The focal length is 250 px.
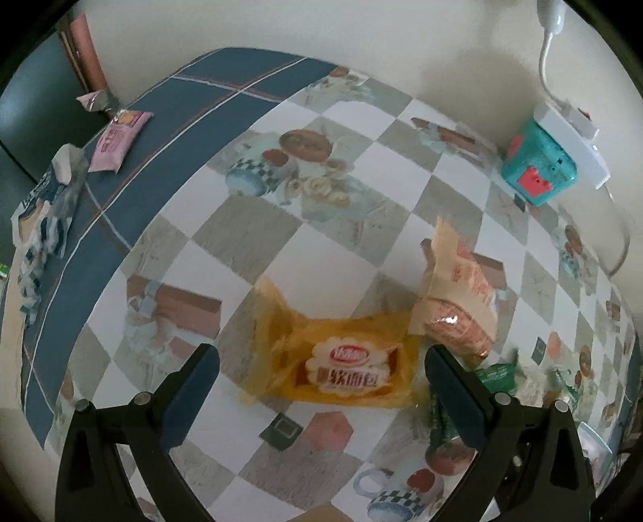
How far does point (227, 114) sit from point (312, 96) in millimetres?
105

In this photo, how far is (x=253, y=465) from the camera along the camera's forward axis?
0.432ft

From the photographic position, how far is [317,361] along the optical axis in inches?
4.59

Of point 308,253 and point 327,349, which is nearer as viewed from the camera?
point 327,349

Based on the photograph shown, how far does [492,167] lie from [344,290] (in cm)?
25.8

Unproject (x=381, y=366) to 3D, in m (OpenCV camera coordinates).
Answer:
(0.031, 0.046, 0.118)

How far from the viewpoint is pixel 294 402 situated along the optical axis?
14.9 cm

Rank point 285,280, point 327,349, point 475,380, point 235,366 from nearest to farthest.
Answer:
point 475,380, point 327,349, point 235,366, point 285,280

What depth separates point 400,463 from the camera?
0.450 ft

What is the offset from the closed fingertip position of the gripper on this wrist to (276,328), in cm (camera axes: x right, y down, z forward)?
(-2.4, -0.6, 0.0)

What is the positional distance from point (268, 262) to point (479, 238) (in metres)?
0.193

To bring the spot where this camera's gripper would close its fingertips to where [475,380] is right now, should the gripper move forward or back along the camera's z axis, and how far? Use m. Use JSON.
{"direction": "back", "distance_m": 0.058}

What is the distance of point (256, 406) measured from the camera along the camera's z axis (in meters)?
0.146

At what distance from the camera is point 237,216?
0.616ft

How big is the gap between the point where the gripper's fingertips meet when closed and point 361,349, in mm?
24

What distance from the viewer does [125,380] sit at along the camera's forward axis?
139 mm

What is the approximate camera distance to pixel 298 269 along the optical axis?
178 mm

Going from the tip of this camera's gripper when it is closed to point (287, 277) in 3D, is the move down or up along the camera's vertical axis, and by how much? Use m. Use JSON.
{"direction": "up", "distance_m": 0.033}

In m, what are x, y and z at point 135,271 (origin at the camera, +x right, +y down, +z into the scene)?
(-0.157, -0.004, 0.167)

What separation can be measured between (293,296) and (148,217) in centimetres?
15.6

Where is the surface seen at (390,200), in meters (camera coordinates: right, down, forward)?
(0.061, -0.065, 0.202)

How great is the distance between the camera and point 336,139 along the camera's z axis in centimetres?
22.2

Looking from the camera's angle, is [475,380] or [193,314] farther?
[193,314]

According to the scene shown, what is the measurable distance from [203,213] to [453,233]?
187 mm

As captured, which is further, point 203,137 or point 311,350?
point 203,137

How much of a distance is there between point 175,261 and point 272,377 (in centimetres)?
12.3

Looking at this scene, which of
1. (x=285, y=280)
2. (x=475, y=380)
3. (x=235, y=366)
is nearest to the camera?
(x=475, y=380)
